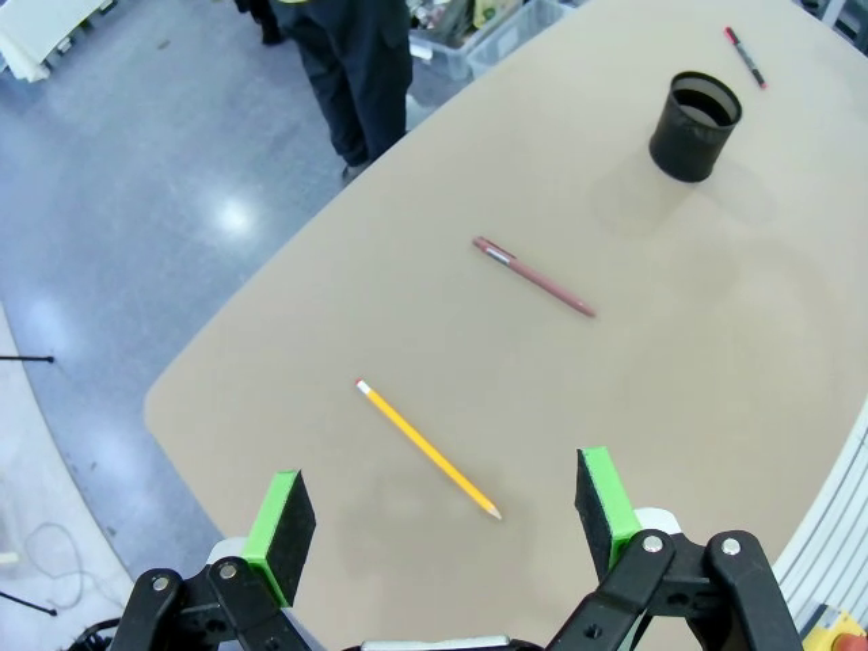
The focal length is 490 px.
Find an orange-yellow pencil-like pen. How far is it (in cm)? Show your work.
Position in the image: (429, 449)
Edges: (357, 380), (500, 518)
Apparent size = √((500 − 357)² + (518 − 380)²) = 199 px
Physical size ≈ 18.2 cm
Distance from the camera = focal length × physical size ÷ apparent size = 490 × 18.2 ÷ 199 = 44.8 cm
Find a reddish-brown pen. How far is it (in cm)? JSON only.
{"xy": [533, 277], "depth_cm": 47.3}
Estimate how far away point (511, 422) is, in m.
0.437
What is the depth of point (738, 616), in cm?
6.8
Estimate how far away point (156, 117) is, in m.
1.917
